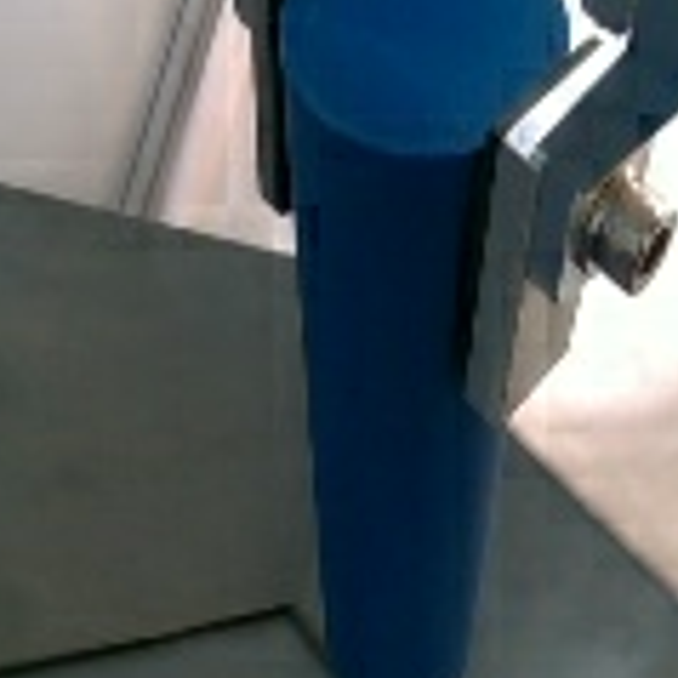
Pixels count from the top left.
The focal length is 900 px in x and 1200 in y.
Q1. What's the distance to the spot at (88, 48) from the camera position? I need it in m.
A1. 1.039 m

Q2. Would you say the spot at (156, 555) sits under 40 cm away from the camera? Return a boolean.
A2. false

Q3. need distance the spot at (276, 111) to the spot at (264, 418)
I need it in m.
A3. 0.533 m

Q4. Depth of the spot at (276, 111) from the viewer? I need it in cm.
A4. 14.0 cm

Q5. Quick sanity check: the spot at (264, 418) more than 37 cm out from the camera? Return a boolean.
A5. true

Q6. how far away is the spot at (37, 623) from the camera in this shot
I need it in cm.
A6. 49.9 cm

